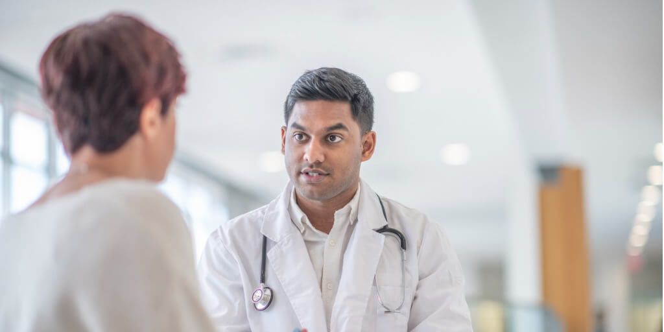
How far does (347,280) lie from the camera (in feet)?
6.93

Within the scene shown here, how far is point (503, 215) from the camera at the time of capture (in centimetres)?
1781

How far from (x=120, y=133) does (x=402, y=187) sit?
1364 centimetres

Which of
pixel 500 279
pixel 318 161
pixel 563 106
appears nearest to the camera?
pixel 318 161

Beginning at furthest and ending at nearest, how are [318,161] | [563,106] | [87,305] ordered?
[563,106] > [318,161] > [87,305]

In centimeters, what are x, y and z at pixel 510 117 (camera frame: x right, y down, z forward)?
(181, -50, 852)

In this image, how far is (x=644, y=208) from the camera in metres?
16.3

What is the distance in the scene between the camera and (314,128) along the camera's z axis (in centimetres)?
209

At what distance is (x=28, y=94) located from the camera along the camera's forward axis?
8.36 metres

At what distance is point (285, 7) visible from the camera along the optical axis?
21.0 feet

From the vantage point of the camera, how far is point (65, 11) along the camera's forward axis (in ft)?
21.0

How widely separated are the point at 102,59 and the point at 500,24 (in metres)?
4.78

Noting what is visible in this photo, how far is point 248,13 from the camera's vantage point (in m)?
6.54

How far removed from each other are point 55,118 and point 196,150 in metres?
10.3

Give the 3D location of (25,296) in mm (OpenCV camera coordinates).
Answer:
(-452, 193, 1240)

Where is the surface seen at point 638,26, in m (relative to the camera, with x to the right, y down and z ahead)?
(2.34, -1.06, 6.44)

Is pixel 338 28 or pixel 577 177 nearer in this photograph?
pixel 338 28

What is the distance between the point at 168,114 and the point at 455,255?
1.11 m

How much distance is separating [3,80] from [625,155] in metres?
8.06

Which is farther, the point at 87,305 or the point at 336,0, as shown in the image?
the point at 336,0

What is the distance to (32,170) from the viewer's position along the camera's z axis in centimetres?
834

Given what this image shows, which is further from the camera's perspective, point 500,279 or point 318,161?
point 500,279

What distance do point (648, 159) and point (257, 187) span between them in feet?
20.8
